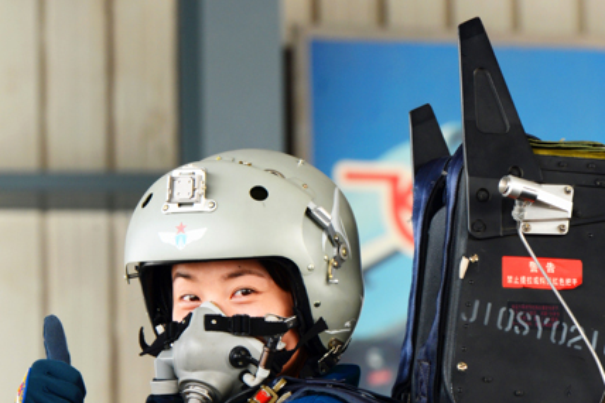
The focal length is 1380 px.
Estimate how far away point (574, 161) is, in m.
1.45
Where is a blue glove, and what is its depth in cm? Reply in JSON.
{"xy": [47, 395], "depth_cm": 165.6}
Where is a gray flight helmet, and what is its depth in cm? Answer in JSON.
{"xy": [255, 229], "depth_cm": 165.4}
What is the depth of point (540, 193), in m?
1.43
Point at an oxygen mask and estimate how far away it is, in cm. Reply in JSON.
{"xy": [216, 365], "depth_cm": 161.4}
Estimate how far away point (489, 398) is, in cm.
146.3
